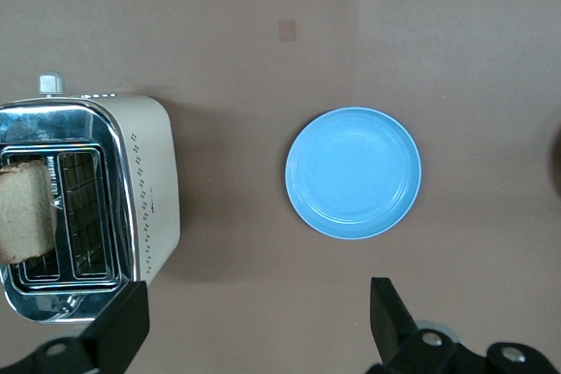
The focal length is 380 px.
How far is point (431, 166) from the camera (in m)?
0.566
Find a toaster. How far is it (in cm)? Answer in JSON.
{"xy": [105, 146], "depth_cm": 38.0}
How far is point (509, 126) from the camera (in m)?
0.556
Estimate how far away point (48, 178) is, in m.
0.384
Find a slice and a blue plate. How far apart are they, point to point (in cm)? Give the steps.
Slice: at (15, 216), depth ≈ 36.9 cm
Blue plate: at (353, 170), depth ≈ 56.2 cm
Difference across the image ≈ 37.1 cm
Depth difference = 56.2 - 36.9 = 19.3 cm
Distance = sqrt(difference across the image^2 + depth difference^2) = sqrt(37.1^2 + 19.3^2) = 41.8 cm
